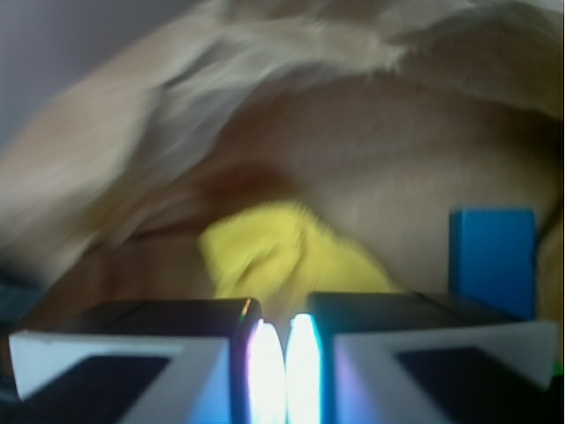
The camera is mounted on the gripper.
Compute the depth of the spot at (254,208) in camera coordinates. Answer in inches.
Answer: approximately 5.5 inches
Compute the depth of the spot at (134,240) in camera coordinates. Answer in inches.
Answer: approximately 6.1 inches
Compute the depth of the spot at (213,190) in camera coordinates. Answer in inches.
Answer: approximately 5.5 inches
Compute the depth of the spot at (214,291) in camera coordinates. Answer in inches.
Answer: approximately 5.7 inches
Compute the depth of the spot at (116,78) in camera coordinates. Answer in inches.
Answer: approximately 2.1 inches
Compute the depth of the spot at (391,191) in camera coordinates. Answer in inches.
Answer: approximately 4.9 inches
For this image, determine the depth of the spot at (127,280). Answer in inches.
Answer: approximately 6.1 inches
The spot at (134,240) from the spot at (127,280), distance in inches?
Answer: approximately 0.9 inches
